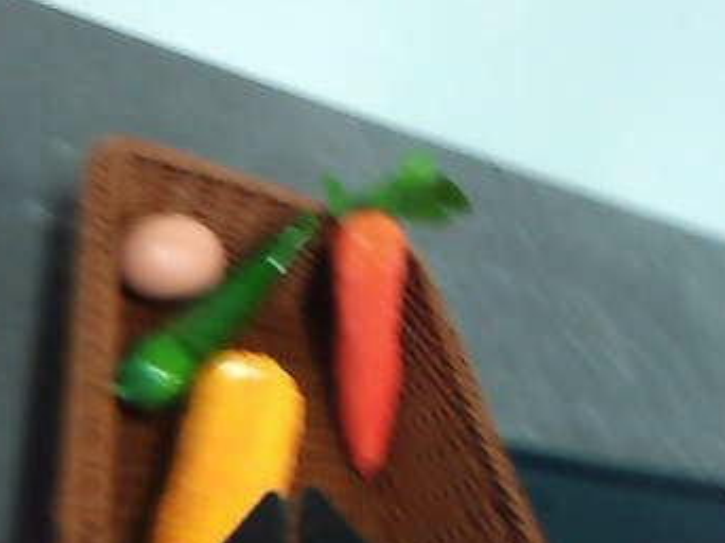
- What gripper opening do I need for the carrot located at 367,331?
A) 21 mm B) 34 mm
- B
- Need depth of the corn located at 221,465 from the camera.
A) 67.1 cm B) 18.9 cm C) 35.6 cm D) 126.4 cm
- C
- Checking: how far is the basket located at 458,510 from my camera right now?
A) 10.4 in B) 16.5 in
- B
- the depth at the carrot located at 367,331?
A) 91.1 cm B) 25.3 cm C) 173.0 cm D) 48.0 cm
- D
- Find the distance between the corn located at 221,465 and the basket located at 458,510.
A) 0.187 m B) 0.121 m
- B
